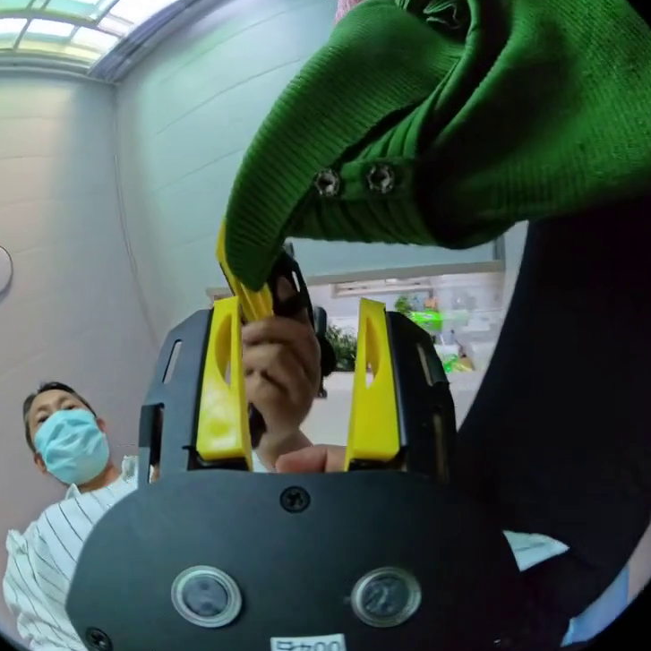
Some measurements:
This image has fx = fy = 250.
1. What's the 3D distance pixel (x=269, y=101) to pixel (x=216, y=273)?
Just about 150.8cm.
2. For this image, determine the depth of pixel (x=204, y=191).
Depth: 179.3cm.
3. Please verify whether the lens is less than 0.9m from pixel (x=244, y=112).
no
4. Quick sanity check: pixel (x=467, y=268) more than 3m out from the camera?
no
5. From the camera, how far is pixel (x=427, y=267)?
154.9cm.
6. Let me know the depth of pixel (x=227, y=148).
158.0cm from the camera.
